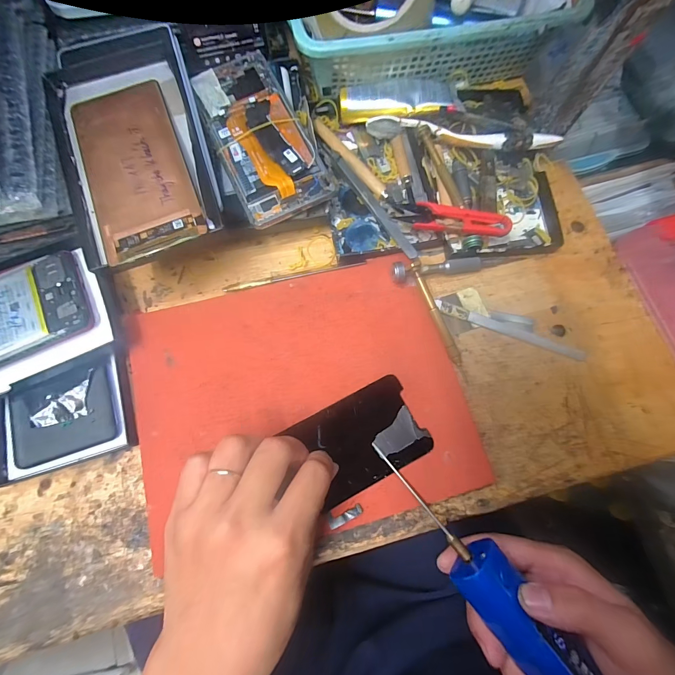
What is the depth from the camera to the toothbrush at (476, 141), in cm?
31.3
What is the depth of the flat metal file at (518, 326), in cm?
29.1
